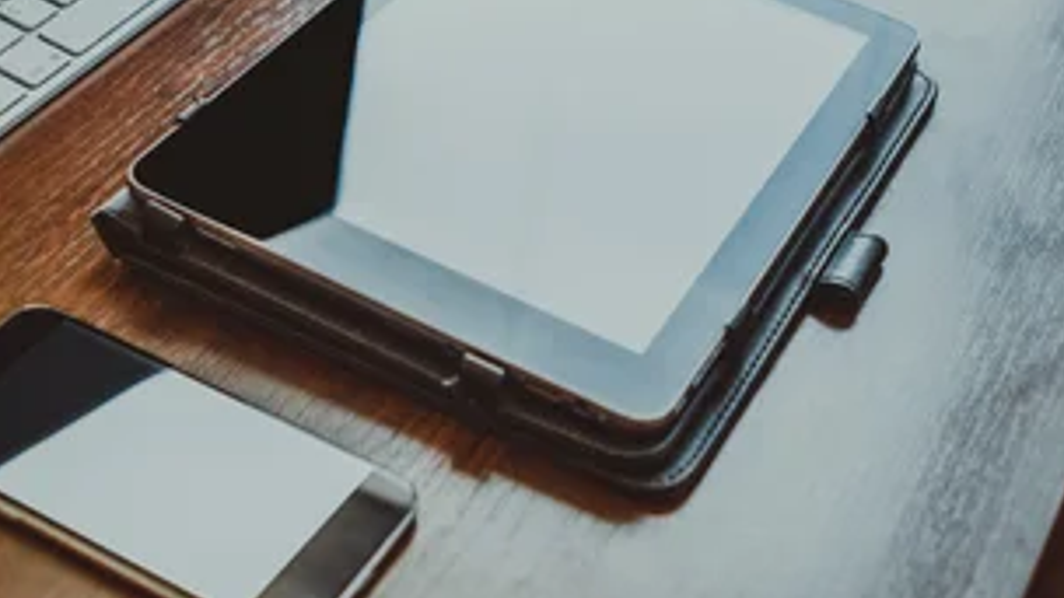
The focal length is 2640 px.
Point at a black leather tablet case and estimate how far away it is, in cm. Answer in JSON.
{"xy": [502, 393], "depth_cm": 81.4}
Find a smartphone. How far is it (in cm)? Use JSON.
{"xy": [159, 477], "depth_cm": 79.2}
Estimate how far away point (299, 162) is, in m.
0.868
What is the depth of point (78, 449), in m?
0.799
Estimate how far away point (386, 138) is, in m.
0.882
